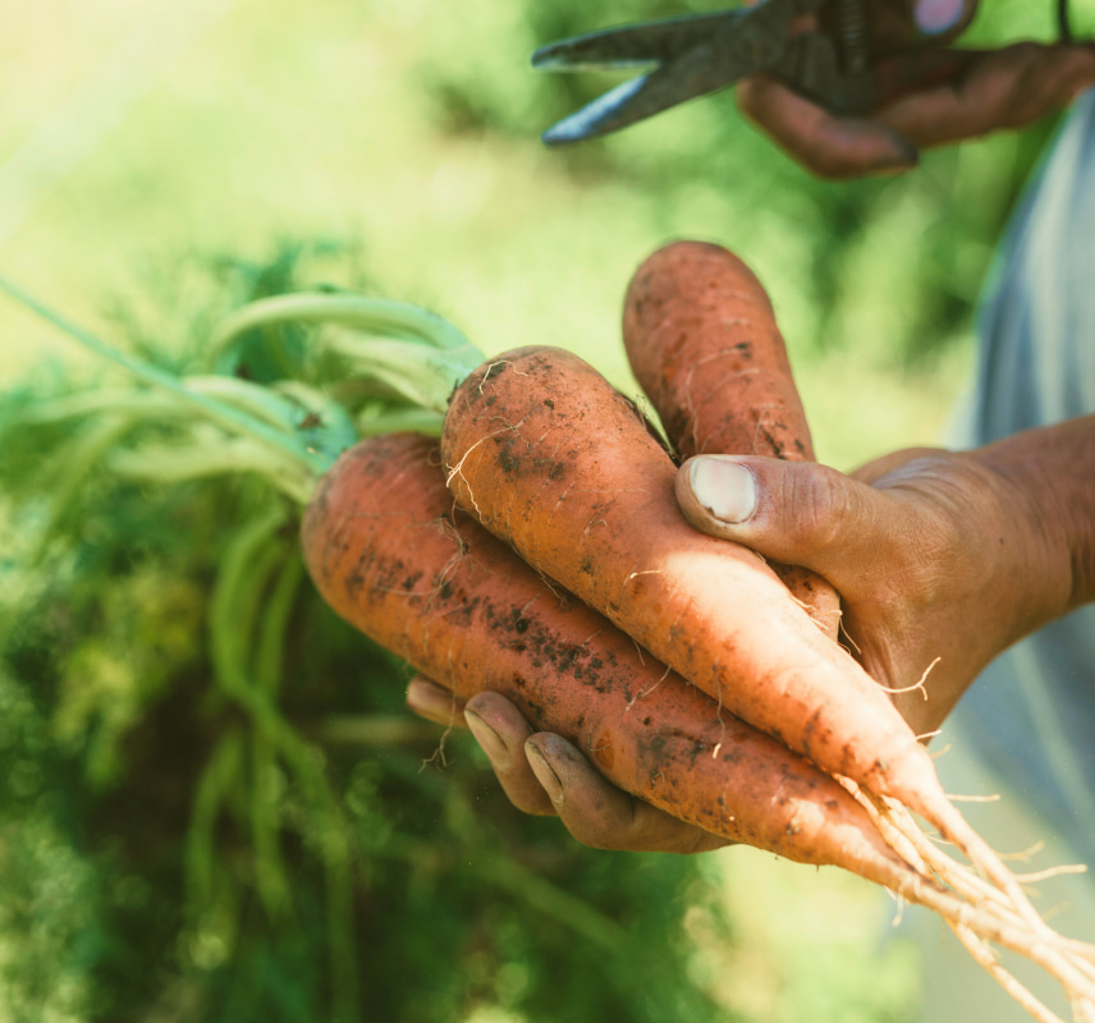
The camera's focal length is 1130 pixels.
Operator: What's the distance to the dirty carrot seen at (677, 573) from the camera position (cm)? Answer in JSON.
Robot: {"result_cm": 26.6}
Operator: Which is at a greater distance from the camera, the orange carrot seen at (582, 677) or the shear blade seen at (632, 44)? Answer in JSON.
Robot: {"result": "shear blade"}
Operator: What depth does the camera see point (120, 797) at (cm)? Answer in JSON.
Robot: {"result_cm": 44.6}
Operator: From point (468, 459), how far is the dirty carrot seen at (677, 573) (cm)? Answer in JSON.
Robot: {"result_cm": 6.2}
Operator: How much distance separates the camera from point (1016, 565) (cm)? Answer in JSON.
Robot: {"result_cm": 30.2}
Operator: Estimate the distance that separates the shear blade seen at (632, 44) and point (120, 797). Answer in cm. Answer in JSON.
Robot: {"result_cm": 33.6}
Operator: In this picture, how far from the camera is point (468, 459) (cm)? Answer in JSON.
Robot: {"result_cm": 28.8}
Operator: Estimate the camera's range to point (502, 416). Answer in cm. Answer in JSON.
Robot: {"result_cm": 28.3}
